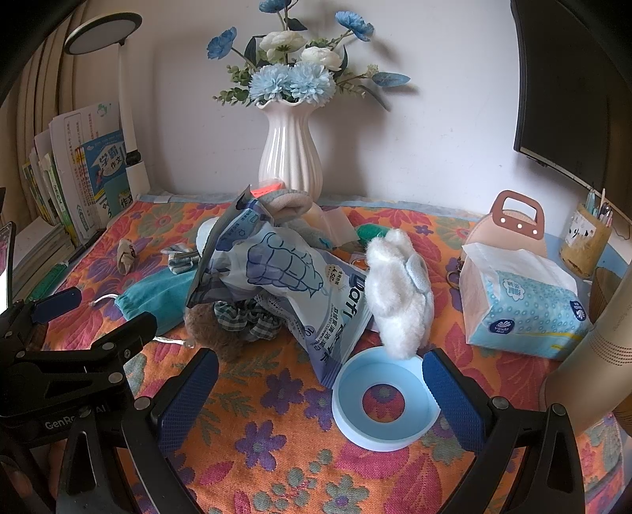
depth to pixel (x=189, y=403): 0.074 m
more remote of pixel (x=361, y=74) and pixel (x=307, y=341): Pixel (x=361, y=74)
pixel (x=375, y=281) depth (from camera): 0.131 m
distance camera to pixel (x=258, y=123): 0.362 m
